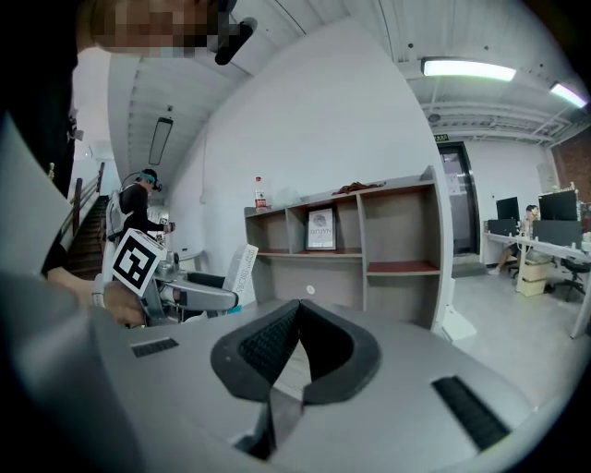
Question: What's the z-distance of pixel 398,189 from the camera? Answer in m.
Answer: ~0.407 metres

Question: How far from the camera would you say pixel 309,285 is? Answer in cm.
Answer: ~74.2 centimetres

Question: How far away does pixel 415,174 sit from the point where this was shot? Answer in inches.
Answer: ~17.1 inches

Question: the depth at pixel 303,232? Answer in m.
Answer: ~0.714 metres

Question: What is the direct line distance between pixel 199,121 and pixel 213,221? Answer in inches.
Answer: ~68.2 inches

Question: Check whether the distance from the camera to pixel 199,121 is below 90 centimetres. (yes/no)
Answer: no

